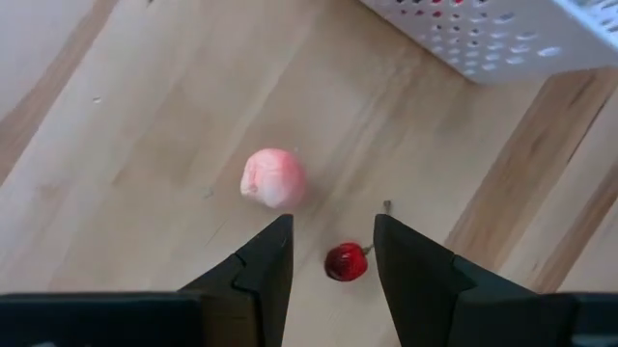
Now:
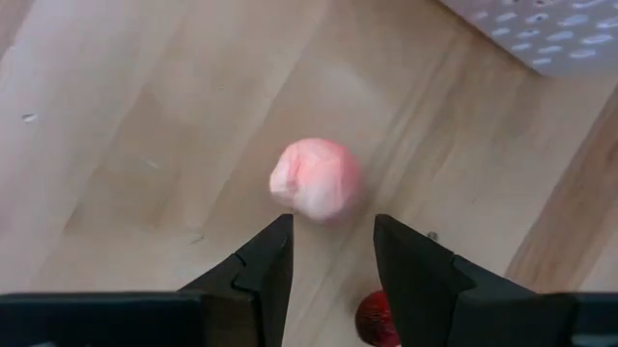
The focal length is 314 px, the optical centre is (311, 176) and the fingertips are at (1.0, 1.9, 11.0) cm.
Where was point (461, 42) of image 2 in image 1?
[412, 56]
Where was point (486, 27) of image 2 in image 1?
[428, 45]
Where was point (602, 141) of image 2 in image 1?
[526, 137]
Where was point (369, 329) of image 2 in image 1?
[333, 267]
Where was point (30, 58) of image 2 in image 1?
[106, 55]
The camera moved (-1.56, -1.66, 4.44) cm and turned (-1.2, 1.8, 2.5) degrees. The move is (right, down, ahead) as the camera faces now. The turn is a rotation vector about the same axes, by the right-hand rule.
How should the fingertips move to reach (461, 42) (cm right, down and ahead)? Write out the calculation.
Match in image 1: (412, 56)
Lens distortion: small
With the camera's turn undone = (412, 56) rotated by (1.2, -1.8, -2.5) degrees = (397, 45)
Disparity in x = 397 − 461 = -64 px
Pixels from centre = 397 − 311 = 86 px
Depth = (focal length × move right − pixels from centre × move ahead) ÷ disparity = (314 × (-1.56) − 86 × 4.44) ÷ (-64) = (-489.84 − 381.84) ÷ (-64) = -871.68 ÷ (-64) = 13.6 cm
Right of the camera = (x − centre x) × depth ÷ focal length = (461 − 311) × 13.6 ÷ 314 = 6.5 cm
Down from the camera = (y − centre y) × depth ÷ focal length = (42 − 176) × 13.6 ÷ 314 = -5.8 cm
Offset = (right, down, depth) − fingertips = (6.5, -5.8, 13.6) − (1.0, 1.9, 11.0) = (5.5, -7.7, 2.6) cm
Would the fingertips close on that exact spot? no
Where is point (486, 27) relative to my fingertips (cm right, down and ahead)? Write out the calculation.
Match in image 1: (428, 45)
Lens distortion: small
With the camera's turn undone = (428, 45) rotated by (1.2, -1.8, -2.5) degrees = (412, 34)
Disparity in x = 412 − 486 = -74 px
Pixels from centre = 412 − 311 = 101 px
Depth = (focal length × move right − pixels from centre × move ahead) ÷ disparity = (314 × (-1.56) − 101 × 4.44) ÷ (-74) = (-489.84 − 448.44) ÷ (-74) = -938.28 ÷ (-74) = 12.7 cm
Right of the camera = (x − centre x) × depth ÷ focal length = (486 − 311) × 12.7 ÷ 314 = 7.1 cm
Down from the camera = (y − centre y) × depth ÷ focal length = (27 − 176) × 12.7 ÷ 314 = -6.0 cm
Offset = (right, down, depth) − fingertips = (7.1, -6.0, 12.7) − (1.0, 1.9, 11.0) = (6.1, -7.9, 1.7) cm
Would the fingertips close on that exact spot? no
